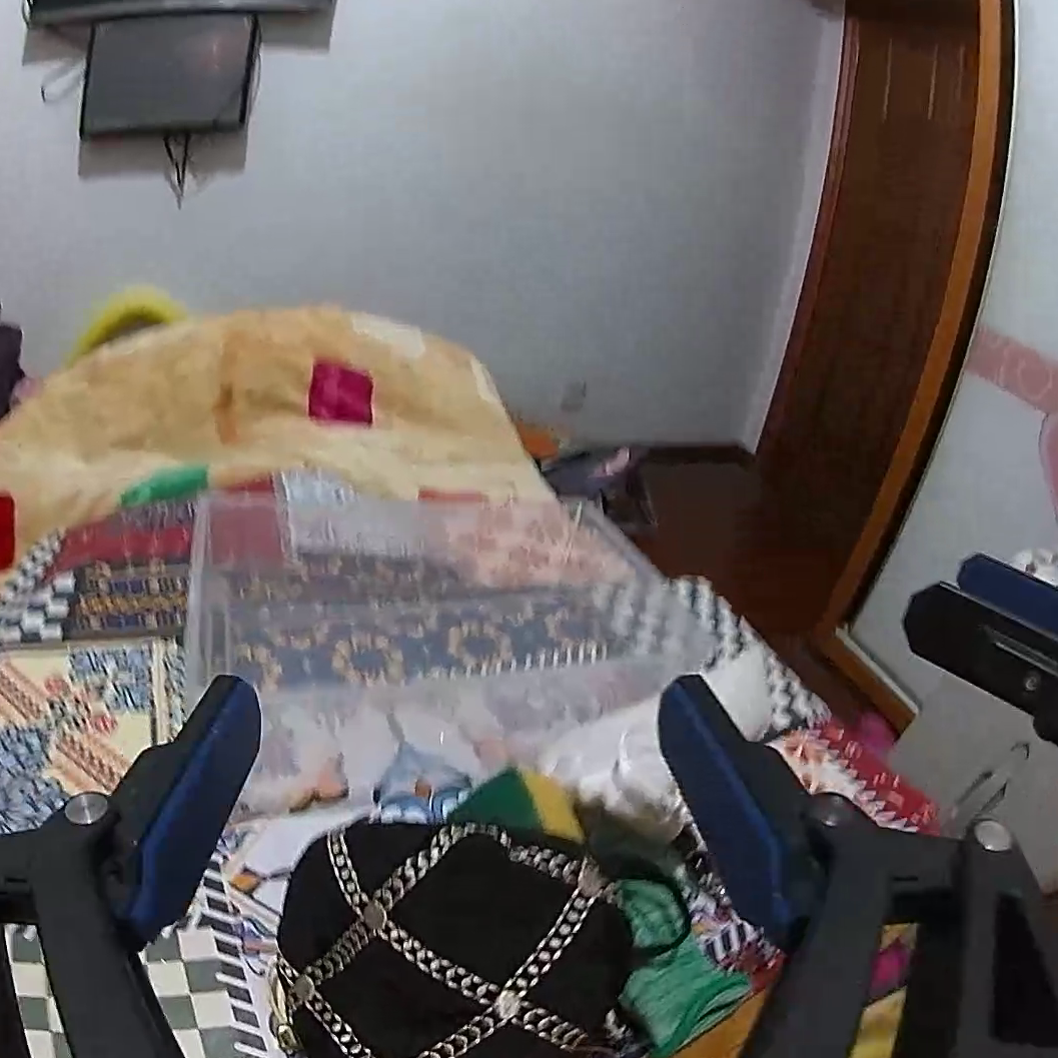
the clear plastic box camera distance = 382 mm.
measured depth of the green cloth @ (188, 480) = 549 mm.
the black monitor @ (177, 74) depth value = 979 mm.
